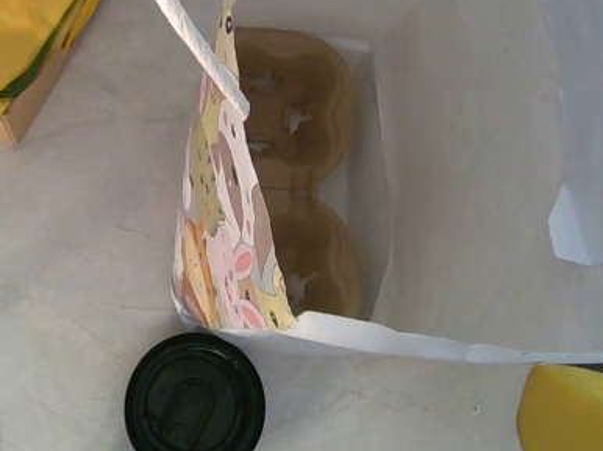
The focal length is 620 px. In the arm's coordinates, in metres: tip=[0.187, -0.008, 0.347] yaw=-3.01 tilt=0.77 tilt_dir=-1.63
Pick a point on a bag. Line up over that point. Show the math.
Bag: at (475, 102)
Spot straight below the gripper: (129, 365)
Offset right in the picture ≈ 0.169 m
Offset up in the picture ≈ 0.131 m
Picture right, in the arm's axes = (cos(yaw), sin(yaw)) = (cos(-3.01), sin(-3.01)) = (-0.991, -0.131)
Picture up, in the arm's axes = (-sin(yaw), cos(yaw)) = (0.131, -0.991)
Move = offset right × picture right + offset up × picture up = 0.169 × (-0.991, -0.131) + 0.131 × (0.131, -0.991) = (-0.150, -0.152) m
Target = tip + move = (0.187, -0.008) + (-0.150, -0.152) = (0.037, -0.160) m
Length of the move = √((-0.150)² + (-0.152)²) = 0.214 m
Lined up before the move (within 0.02 m)? 0.214 ≥ 0.02, so no
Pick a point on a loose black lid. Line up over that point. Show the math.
Loose black lid: at (196, 404)
Spot straight below the gripper: (129, 365)
Offset right in the picture ≈ 0.043 m
Offset up in the picture ≈ -0.025 m
Picture right, in the arm's axes = (cos(yaw), sin(yaw)) = (cos(-3.01), sin(-3.01)) = (-0.991, -0.131)
Picture up, in the arm's axes = (-sin(yaw), cos(yaw)) = (0.131, -0.991)
Move = offset right × picture right + offset up × picture up = 0.043 × (-0.991, -0.131) + (-0.025) × (0.131, -0.991) = (-0.046, 0.019) m
Target = tip + move = (0.187, -0.008) + (-0.046, 0.019) = (0.141, 0.011) m
Length of the move = √((-0.046)² + 0.019²) = 0.050 m
Lined up before the move (within 0.02 m)? 0.050 ≥ 0.02, so no
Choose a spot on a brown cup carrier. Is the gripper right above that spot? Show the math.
Brown cup carrier: at (296, 166)
Spot straight below the gripper: (129, 365)
Offset right in the picture ≈ 0.110 m
Offset up in the picture ≈ 0.133 m
Picture right, in the arm's axes = (cos(yaw), sin(yaw)) = (cos(-3.01), sin(-3.01)) = (-0.991, -0.131)
Picture up, in the arm's axes = (-sin(yaw), cos(yaw)) = (0.131, -0.991)
Move = offset right × picture right + offset up × picture up = 0.110 × (-0.991, -0.131) + 0.133 × (0.131, -0.991) = (-0.092, -0.146) m
Target = tip + move = (0.187, -0.008) + (-0.092, -0.146) = (0.095, -0.154) m
Length of the move = √((-0.092)² + (-0.146)²) = 0.173 m
Lined up (within 0.02 m)? 0.173 ≥ 0.02, so no
